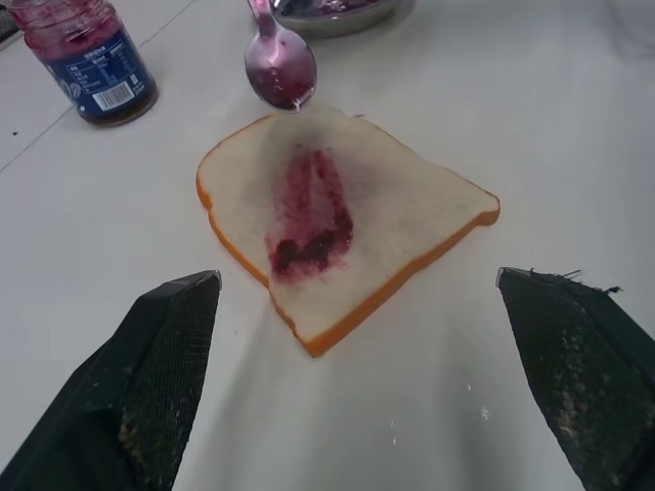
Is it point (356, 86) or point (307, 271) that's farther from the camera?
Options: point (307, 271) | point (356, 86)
point (356, 86)
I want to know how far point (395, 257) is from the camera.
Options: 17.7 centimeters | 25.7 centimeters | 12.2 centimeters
17.7 centimeters
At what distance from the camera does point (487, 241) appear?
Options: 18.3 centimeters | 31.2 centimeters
18.3 centimeters
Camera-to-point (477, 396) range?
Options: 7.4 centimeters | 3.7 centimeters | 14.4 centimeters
14.4 centimeters
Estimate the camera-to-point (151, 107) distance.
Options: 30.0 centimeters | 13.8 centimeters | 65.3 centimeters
30.0 centimeters
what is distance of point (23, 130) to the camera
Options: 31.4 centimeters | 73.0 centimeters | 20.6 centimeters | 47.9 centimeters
31.4 centimeters
